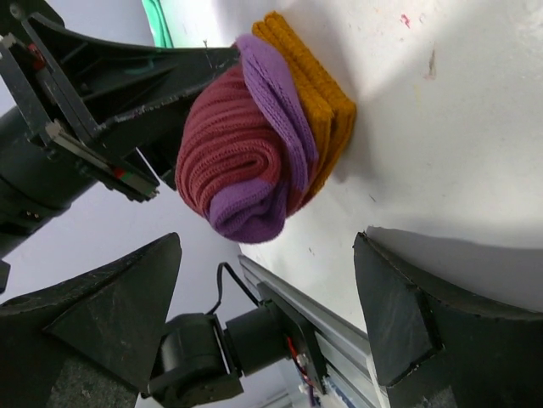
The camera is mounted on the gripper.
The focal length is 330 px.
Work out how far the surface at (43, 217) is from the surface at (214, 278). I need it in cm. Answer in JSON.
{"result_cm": 49.4}

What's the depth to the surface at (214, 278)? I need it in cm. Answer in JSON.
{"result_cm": 66.0}

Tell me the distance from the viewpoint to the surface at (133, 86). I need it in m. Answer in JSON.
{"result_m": 0.164}

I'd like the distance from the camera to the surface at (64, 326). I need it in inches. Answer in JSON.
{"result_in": 2.8}

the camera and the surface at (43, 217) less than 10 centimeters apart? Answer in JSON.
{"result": false}

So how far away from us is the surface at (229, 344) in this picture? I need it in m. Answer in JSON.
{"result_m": 0.348}

